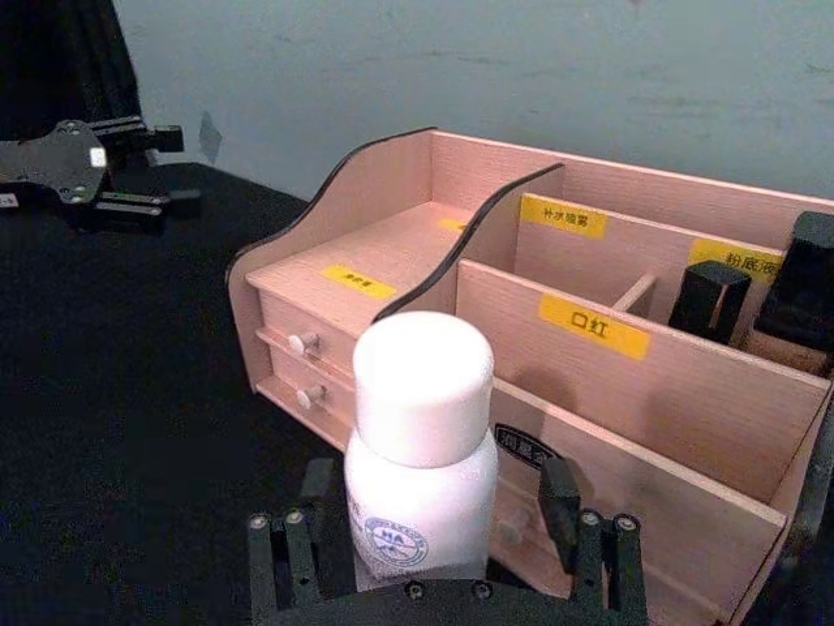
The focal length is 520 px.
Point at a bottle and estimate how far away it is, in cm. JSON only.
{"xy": [421, 457], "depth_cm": 12.5}
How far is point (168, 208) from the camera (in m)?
0.322
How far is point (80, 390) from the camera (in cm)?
33.9
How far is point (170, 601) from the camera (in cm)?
22.0
